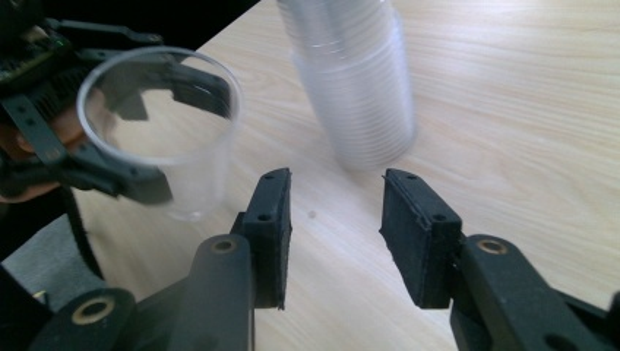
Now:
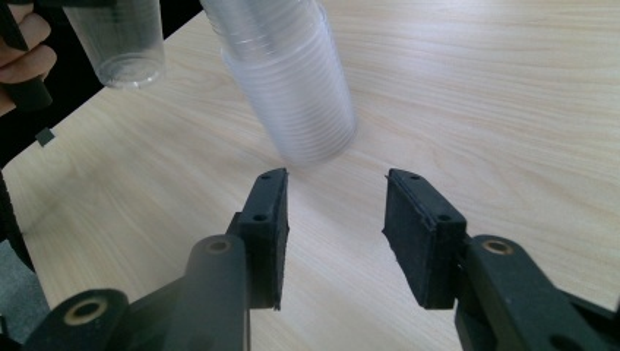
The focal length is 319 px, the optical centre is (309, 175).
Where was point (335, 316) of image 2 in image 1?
[397, 326]
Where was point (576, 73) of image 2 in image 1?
out of view
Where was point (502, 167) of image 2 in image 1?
[580, 182]
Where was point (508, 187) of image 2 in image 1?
[588, 205]
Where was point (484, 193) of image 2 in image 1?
[560, 209]
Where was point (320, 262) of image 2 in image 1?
[380, 269]
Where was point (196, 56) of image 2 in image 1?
[248, 57]
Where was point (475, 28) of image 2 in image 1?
[546, 33]
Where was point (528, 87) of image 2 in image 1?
[611, 96]
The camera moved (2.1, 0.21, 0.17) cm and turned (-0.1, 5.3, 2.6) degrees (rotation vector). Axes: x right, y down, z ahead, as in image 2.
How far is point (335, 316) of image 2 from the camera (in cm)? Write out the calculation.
Match in image 1: (397, 326)
Lens distortion: small
Corrected for the turn = (397, 326) rotated by (0.1, -5.3, -2.6) degrees = (372, 319)
Disparity in x = 372 - 335 = 37 px
Pixels from centre = 372 - 309 = 63 px
Depth = (focal length · move right - pixels from centre · move ahead) / disparity = (319 · 2.1 - 63 · 0.17) / 37 = (669.9 - 10.71) / 37 = 659.19 / 37 = 17.8 cm
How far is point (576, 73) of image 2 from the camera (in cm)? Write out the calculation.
Match in image 1: out of view, so can't triangulate
Estimated depth ≈ 21.6 cm
